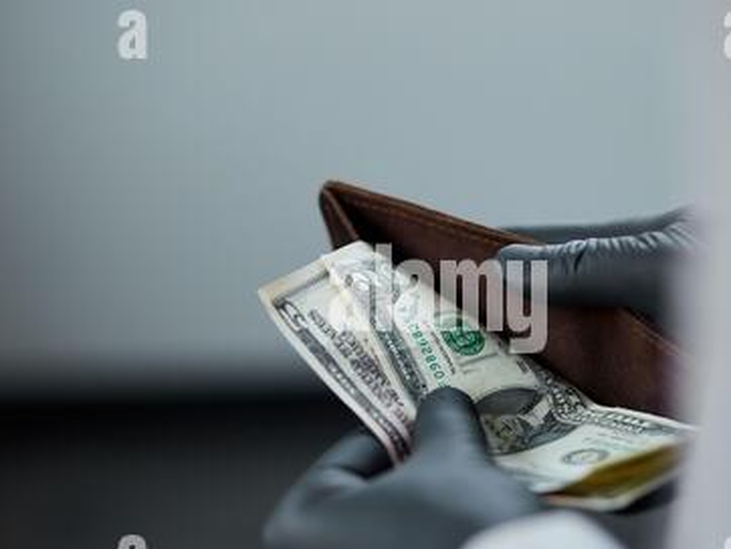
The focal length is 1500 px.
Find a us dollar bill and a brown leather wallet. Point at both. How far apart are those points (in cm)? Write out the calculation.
Us dollar bill: pixel (451, 348), depth ≈ 52.6 cm
Brown leather wallet: pixel (574, 332), depth ≈ 52.4 cm
Offset in the image plane ≈ 4.3 cm
Depth offset = 52.6 - 52.4 = 0.2 cm
Straight-line distance = √(offset in the image plane² + depth offset²) = √(4.3² + 0.2²) = 4.3 cm
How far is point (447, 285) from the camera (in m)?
0.546
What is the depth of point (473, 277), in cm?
54.0
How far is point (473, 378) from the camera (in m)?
0.521
